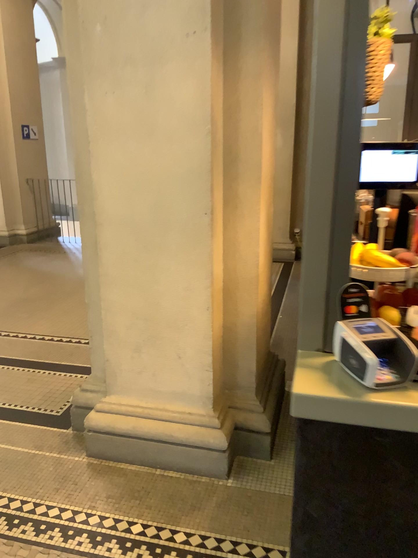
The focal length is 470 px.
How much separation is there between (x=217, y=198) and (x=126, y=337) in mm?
774

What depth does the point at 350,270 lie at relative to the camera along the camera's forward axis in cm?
118

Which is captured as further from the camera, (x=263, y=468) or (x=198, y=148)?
(x=263, y=468)

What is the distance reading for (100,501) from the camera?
2.00 m

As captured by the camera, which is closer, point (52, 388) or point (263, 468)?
point (263, 468)

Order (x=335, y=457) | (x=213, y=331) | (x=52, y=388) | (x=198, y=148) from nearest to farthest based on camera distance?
1. (x=335, y=457)
2. (x=198, y=148)
3. (x=213, y=331)
4. (x=52, y=388)

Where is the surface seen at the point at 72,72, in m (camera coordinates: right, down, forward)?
(-0.63, -0.93, 2.12)

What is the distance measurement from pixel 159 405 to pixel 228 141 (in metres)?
1.25

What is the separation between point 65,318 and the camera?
13.6ft

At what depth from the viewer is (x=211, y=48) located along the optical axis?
1.79 m

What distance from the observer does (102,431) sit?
2.25 meters

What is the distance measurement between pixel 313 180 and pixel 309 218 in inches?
3.2

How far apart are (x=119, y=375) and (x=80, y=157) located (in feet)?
3.47

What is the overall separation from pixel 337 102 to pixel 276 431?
1.84 m

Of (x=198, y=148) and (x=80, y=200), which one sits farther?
(x=80, y=200)

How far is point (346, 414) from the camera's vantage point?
3.03 ft

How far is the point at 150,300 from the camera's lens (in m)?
2.10

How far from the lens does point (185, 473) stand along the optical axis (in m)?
2.18

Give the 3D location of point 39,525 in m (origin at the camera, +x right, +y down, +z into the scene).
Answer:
(-0.69, 1.00, 1.88)

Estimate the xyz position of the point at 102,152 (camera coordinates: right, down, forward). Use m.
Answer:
(-0.46, -0.53, 1.97)

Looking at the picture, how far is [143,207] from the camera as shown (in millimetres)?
1986

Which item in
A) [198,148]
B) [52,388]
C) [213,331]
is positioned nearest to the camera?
[198,148]

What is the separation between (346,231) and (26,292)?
4.40 meters
